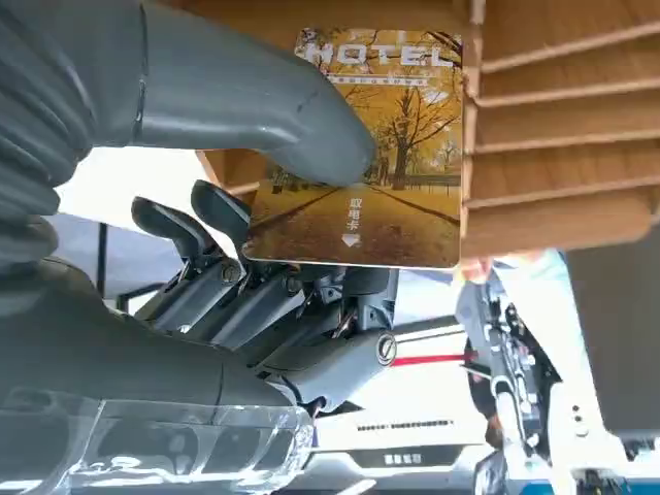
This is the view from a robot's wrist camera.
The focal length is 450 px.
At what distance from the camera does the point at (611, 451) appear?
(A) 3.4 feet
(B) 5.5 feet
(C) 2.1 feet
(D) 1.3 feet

B

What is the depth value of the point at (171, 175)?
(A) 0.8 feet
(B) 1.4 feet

B

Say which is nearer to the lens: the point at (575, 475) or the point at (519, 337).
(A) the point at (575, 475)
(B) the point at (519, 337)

A

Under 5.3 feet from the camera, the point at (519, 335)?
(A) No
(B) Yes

A

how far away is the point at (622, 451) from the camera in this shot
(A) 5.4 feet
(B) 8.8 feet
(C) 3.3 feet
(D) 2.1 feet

A

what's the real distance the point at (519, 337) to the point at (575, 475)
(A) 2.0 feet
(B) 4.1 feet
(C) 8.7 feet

A

